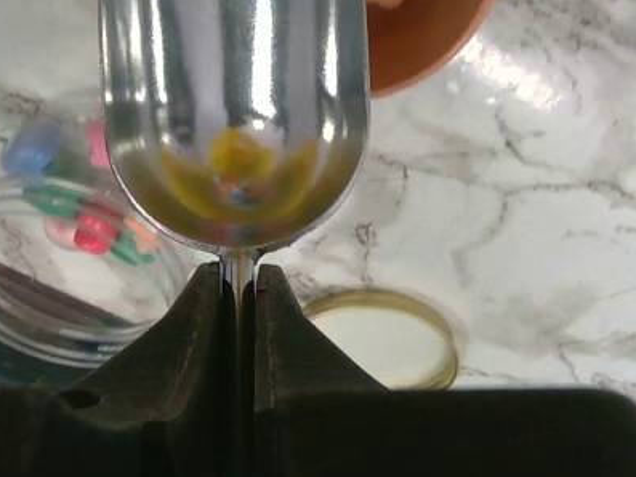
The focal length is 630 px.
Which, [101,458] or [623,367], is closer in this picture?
[101,458]

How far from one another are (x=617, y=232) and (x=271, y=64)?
18.4 centimetres

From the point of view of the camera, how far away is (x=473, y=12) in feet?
0.502

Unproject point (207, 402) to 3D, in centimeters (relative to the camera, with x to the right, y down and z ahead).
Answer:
(-1.3, 1.8, 7.2)

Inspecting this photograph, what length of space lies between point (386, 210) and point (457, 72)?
0.065m

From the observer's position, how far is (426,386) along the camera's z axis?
33.4cm

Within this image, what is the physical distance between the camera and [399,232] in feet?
0.867

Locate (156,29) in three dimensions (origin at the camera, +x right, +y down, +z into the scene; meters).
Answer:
(-0.033, -0.042, 0.122)

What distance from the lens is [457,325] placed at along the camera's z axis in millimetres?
304

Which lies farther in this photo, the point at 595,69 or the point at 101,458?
the point at 595,69

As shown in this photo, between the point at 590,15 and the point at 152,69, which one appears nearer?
the point at 152,69

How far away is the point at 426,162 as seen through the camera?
239 mm

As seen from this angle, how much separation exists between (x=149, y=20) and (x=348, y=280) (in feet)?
0.600

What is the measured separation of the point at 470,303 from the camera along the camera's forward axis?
29.2cm

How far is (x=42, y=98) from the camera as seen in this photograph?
8.89 inches

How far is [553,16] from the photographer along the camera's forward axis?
197 millimetres

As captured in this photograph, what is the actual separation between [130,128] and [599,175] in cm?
18.1

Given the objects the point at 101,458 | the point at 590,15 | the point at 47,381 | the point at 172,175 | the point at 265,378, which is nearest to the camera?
the point at 101,458

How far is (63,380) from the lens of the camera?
0.362 metres

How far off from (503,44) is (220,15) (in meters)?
0.114

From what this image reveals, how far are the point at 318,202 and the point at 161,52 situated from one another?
0.047 metres

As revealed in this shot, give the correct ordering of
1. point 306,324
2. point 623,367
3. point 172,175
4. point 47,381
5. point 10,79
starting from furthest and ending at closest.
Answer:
1. point 47,381
2. point 623,367
3. point 10,79
4. point 172,175
5. point 306,324

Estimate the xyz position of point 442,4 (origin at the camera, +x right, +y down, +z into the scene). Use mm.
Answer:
(34, -64, 169)
